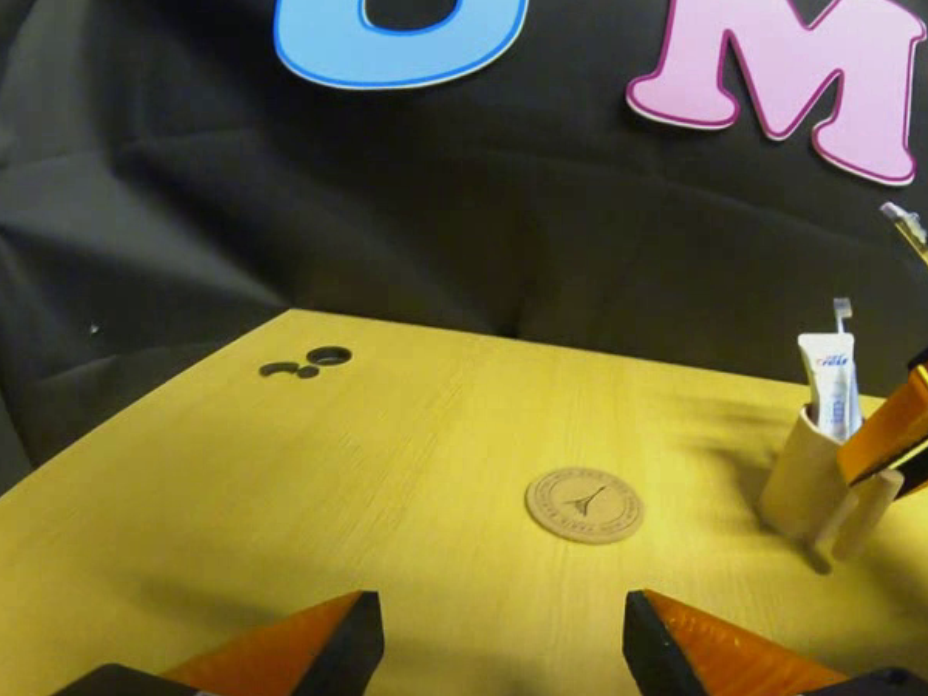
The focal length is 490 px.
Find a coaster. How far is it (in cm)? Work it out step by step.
Pixel: (583, 503)
Opposite edges: (524, 497), (644, 514)
Apparent size = √((644 − 524)² + (514 − 497)²) = 121 px
True size ≈ 8.8 cm
Distance from the camera = focal length × true size ÷ apparent size = 490 × 8.8 ÷ 121 = 35.6 cm
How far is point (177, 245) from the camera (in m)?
0.517
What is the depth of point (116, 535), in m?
0.242
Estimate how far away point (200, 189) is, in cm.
48.6
